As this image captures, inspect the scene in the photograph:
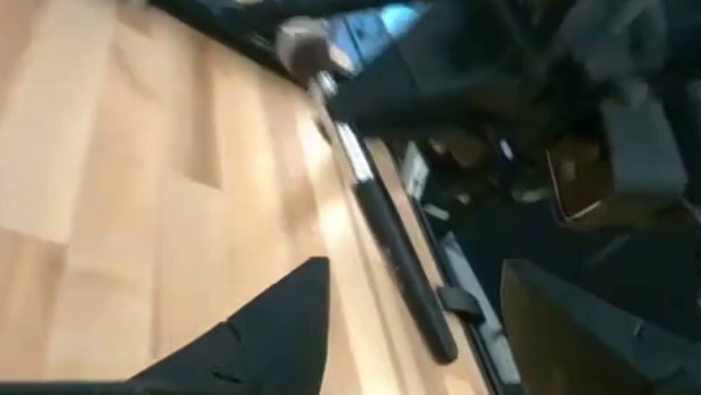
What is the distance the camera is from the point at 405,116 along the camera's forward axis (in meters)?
0.21

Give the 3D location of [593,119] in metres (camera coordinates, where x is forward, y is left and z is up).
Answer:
(0.213, -0.105, 0.033)

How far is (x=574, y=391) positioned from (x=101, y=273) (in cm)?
23.9

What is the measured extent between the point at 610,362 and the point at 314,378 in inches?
1.91

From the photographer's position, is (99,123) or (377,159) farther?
(377,159)

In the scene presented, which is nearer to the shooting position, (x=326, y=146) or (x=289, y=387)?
(x=289, y=387)

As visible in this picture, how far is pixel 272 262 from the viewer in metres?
0.34

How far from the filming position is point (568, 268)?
82.25 inches

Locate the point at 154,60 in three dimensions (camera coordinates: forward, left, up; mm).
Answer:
(410, 156, 109)

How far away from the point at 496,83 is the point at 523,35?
2.0cm

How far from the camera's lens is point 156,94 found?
1.251 feet

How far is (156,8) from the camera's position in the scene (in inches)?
18.43

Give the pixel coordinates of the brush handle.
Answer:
[395,259]

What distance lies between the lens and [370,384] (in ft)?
1.07

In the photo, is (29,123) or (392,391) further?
(392,391)

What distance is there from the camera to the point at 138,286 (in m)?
0.26

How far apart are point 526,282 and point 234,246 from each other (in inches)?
10.26

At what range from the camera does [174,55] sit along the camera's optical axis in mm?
435
